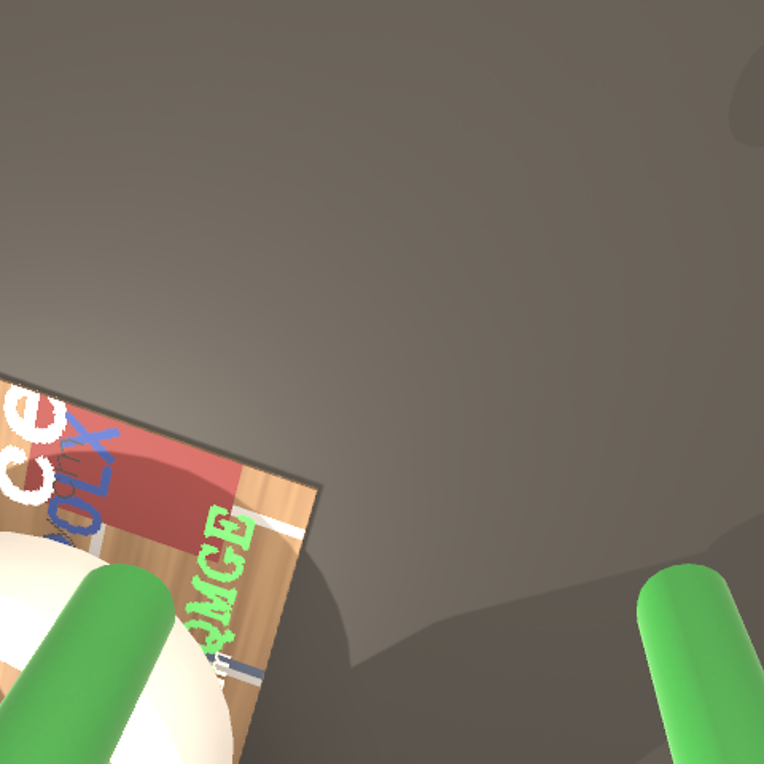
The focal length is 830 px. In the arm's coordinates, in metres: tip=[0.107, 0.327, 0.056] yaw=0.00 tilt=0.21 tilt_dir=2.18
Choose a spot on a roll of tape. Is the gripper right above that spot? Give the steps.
Roll of tape: at (31, 604)
Going straight down, the gripper lands at: (464, 449)
Offset right in the image ≈ -0.094 m
Offset up in the image ≈ -0.032 m
Image right, in the arm's axes = (cos(yaw), sin(yaw)) = (cos(0.00), sin(0.00)) = (1.000, 0.000)
Image up, in the arm's axes = (-sin(yaw), cos(yaw)) = (0.000, 1.000)
Move = offset right × image right + offset up × image up = -0.094 × (1.000, 0.000) + (-0.032) × (0.000, 1.000) = (-0.094, -0.032) m
Goal = tip + move = (0.107, 0.327) + (-0.094, -0.032) = (0.013, 0.295) m
Distance to move = √((-0.094)² + (-0.032)²) = 0.099 m
Lined up (within 0.02 m)? 0.099 ≥ 0.02, so no
